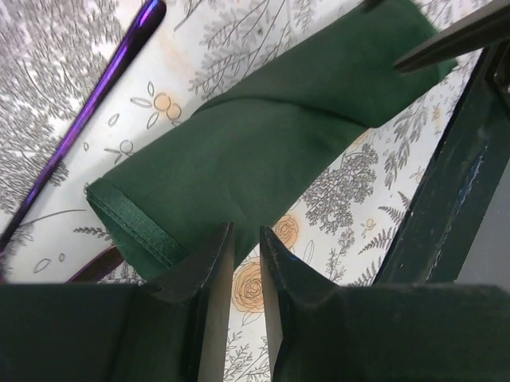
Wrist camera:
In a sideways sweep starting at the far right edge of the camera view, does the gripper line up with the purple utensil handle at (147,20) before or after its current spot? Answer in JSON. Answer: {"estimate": "after"}
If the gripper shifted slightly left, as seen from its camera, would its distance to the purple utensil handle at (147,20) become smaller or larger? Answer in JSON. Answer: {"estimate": "smaller"}
